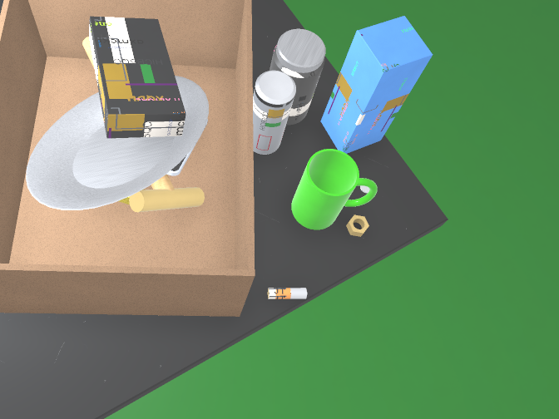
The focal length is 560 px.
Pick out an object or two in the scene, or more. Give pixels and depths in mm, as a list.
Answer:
- plate (103, 164): 665 mm
- battery (287, 293): 720 mm
- jar (300, 66): 721 mm
- mug (332, 179): 770 mm

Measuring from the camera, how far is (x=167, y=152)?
2.115ft

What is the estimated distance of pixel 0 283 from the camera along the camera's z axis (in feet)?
1.843

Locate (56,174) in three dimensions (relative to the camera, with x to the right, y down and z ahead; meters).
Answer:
(-0.271, -0.042, 0.666)

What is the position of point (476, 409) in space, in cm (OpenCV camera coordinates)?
(50.2, 51.1, 143.9)

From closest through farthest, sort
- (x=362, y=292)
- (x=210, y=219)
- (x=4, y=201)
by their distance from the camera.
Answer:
(x=4, y=201) < (x=210, y=219) < (x=362, y=292)

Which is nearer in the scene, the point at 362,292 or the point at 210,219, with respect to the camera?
the point at 210,219

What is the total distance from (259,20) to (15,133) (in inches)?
17.29

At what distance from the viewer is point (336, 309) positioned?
1491 millimetres

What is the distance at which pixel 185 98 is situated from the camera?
0.692 m

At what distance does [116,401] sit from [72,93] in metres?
0.444

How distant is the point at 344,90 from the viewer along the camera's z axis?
757mm

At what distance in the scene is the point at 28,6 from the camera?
2.395 ft

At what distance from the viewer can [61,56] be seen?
0.829 metres

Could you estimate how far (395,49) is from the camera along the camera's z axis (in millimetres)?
675

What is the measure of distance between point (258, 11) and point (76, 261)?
51.3cm

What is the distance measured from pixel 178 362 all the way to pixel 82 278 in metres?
0.185

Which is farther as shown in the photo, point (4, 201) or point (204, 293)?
point (4, 201)
